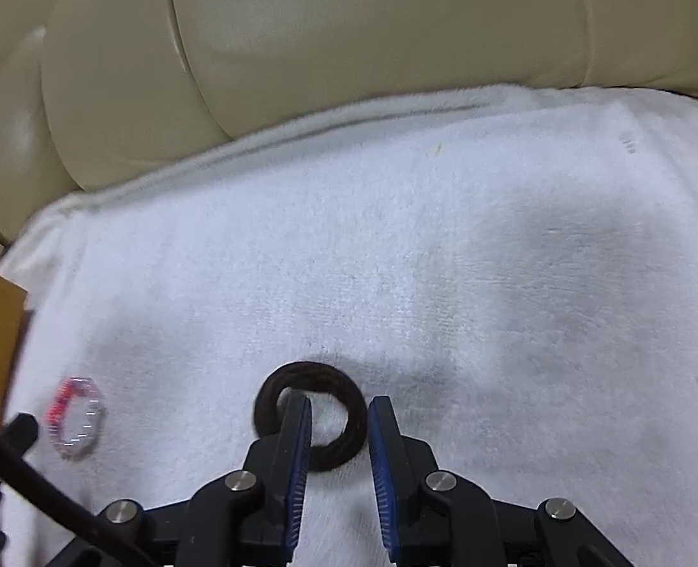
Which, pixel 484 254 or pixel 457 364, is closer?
pixel 457 364

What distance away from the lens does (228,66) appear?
23.3 centimetres

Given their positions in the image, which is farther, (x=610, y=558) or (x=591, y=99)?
(x=591, y=99)

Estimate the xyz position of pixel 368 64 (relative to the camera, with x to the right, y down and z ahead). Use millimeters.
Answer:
(14, -142, 226)

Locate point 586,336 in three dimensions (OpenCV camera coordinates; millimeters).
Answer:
(94, 20, 134)

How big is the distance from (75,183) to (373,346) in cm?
43.0

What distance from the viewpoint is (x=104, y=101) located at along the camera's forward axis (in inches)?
10.62

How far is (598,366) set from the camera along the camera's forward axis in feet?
0.413

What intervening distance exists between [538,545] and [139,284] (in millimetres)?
249

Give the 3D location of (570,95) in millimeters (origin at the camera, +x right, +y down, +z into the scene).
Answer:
(149, -128, 212)

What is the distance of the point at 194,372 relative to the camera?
178mm

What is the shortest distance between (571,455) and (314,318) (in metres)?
0.122

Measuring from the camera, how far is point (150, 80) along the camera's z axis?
24.8cm

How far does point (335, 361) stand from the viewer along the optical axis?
0.529 ft

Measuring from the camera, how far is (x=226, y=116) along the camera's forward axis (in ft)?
0.843

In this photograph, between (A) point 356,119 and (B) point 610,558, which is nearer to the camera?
(B) point 610,558

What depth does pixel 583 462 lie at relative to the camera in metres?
0.110

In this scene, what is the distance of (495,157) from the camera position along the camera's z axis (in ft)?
0.642

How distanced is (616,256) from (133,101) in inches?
13.58

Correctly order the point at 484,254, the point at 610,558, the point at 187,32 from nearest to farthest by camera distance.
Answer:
the point at 610,558 → the point at 484,254 → the point at 187,32

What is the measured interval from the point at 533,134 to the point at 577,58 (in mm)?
84

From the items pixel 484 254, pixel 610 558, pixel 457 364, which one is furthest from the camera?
pixel 484 254

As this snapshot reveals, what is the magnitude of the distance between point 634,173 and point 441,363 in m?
0.150
